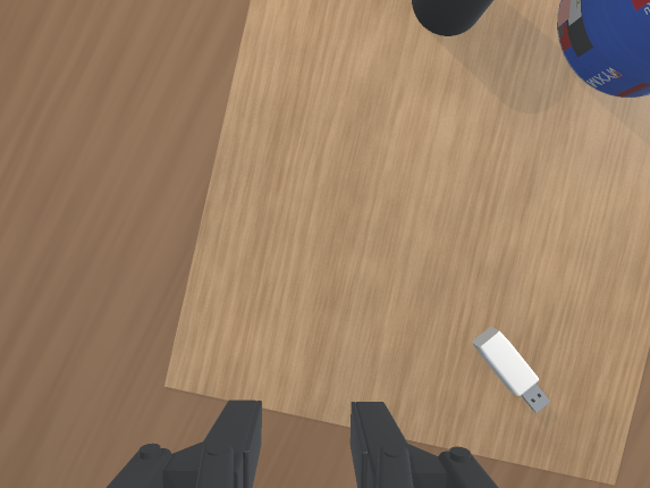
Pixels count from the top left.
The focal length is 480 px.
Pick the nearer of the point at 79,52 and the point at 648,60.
The point at 648,60.
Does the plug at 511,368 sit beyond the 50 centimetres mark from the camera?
No.
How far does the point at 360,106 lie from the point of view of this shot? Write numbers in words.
Twenty-two centimetres.
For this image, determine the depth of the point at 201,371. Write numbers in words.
Twenty-two centimetres.
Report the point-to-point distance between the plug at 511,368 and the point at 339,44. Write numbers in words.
Sixteen centimetres.
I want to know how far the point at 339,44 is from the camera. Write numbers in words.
Twenty-two centimetres.
